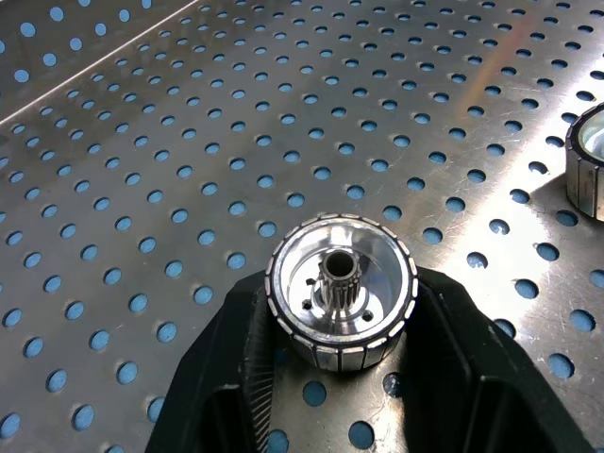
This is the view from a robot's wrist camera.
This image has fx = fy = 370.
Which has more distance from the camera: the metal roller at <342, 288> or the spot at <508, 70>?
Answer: The spot at <508, 70>.
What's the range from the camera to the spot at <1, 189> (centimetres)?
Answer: 16.7 centimetres.
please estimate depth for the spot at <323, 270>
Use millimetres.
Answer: 90 millimetres.
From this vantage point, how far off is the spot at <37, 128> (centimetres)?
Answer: 18.8 centimetres.
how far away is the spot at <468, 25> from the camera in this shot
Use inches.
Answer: 7.5 inches.
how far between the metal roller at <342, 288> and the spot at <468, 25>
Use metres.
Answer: 0.176 metres.
